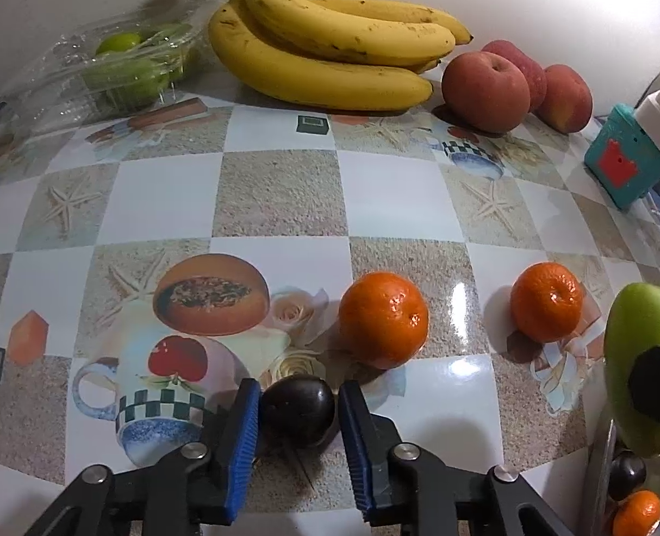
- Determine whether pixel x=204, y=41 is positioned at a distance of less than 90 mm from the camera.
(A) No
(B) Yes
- (A)
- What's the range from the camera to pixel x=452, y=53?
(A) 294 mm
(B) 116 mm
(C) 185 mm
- (A)
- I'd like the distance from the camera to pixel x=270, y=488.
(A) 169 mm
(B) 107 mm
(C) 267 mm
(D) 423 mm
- (B)
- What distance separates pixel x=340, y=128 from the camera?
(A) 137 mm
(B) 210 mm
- (B)
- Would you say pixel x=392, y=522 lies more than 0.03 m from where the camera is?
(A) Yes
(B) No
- (A)
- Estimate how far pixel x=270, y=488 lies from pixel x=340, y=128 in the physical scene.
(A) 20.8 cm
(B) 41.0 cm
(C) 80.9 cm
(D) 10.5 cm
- (A)
